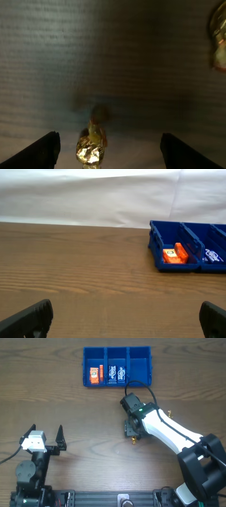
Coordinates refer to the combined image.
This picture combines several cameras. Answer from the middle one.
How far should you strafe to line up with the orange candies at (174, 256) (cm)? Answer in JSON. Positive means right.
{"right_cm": 11.6}

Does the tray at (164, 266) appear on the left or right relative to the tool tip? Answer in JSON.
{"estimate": "right"}

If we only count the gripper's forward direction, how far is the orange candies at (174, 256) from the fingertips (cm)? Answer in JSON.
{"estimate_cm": 28.7}

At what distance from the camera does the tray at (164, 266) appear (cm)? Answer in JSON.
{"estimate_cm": 36.5}

